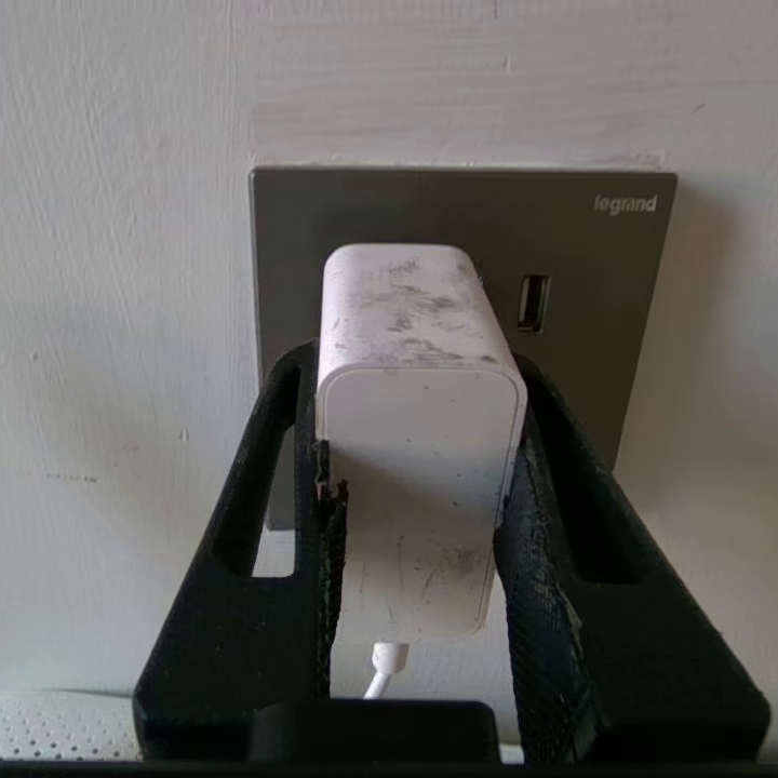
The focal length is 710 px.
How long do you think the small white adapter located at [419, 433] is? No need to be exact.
73mm
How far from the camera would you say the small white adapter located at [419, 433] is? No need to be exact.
103mm
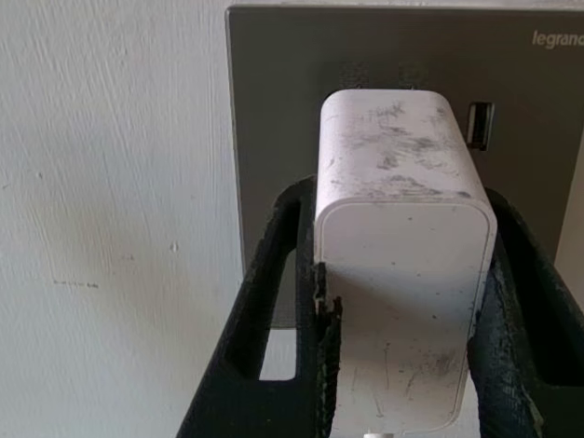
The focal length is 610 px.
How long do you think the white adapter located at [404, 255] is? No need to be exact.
73mm
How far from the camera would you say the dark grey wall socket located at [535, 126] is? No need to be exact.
155mm
